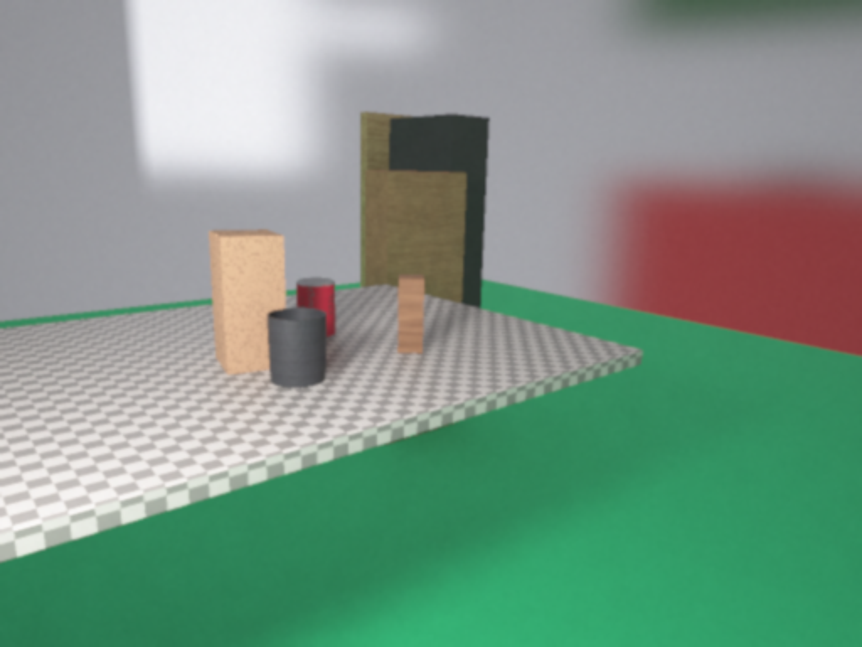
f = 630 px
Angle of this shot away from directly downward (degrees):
76
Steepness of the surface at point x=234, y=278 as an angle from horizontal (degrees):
90
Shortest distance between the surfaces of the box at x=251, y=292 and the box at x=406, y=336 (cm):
20.3
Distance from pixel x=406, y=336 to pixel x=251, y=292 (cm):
28.7
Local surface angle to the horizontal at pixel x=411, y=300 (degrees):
90
